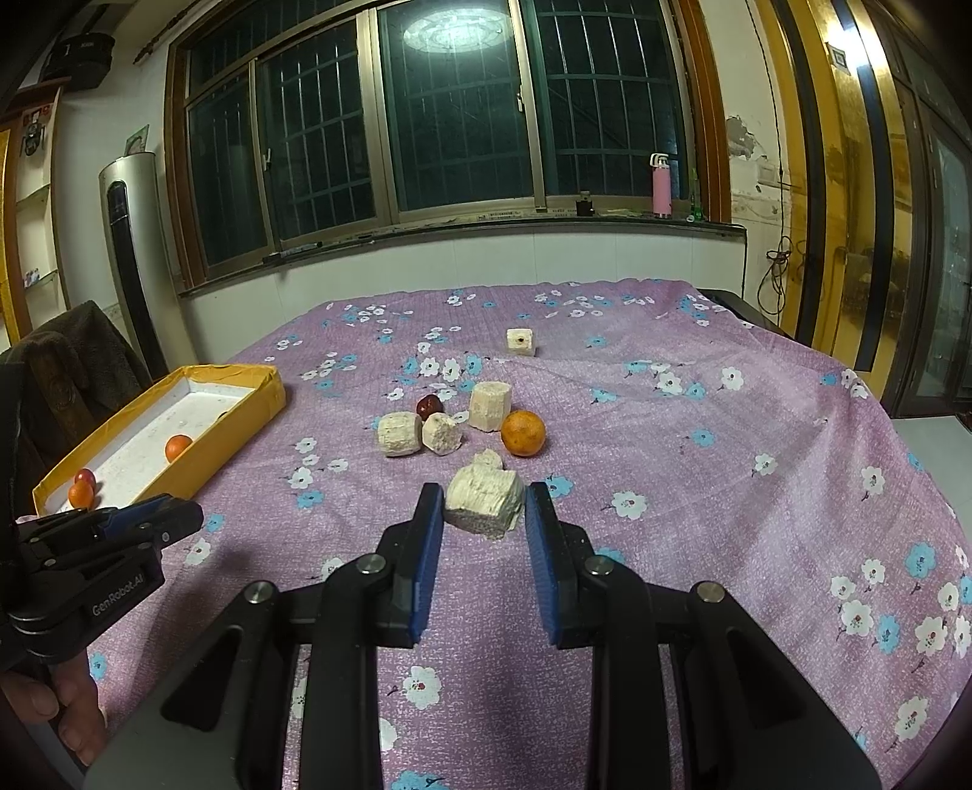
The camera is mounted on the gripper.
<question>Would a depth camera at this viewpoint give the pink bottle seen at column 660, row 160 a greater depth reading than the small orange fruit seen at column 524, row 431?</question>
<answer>yes</answer>
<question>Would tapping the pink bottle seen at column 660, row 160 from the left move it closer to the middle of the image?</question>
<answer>no</answer>
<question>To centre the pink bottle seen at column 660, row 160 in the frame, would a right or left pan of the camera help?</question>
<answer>right</answer>
